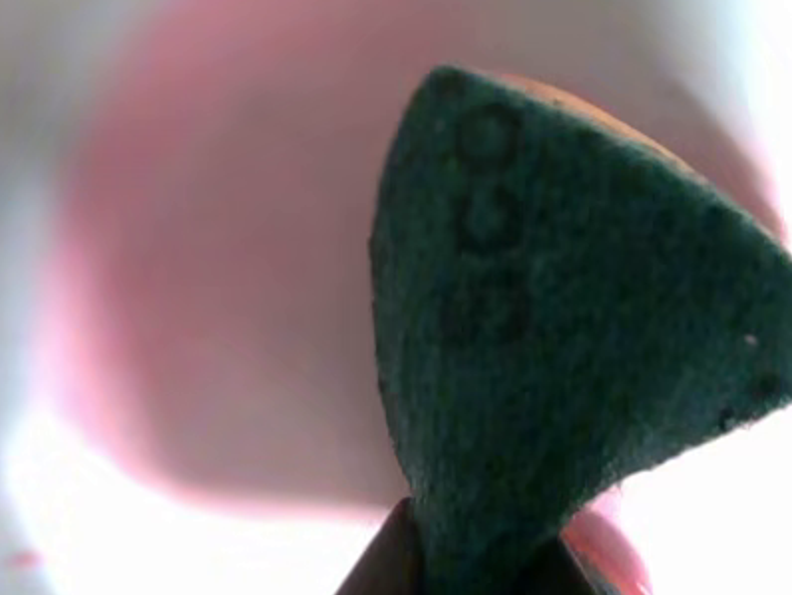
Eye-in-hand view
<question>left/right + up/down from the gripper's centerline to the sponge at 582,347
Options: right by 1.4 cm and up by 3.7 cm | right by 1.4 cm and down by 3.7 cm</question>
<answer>right by 1.4 cm and up by 3.7 cm</answer>
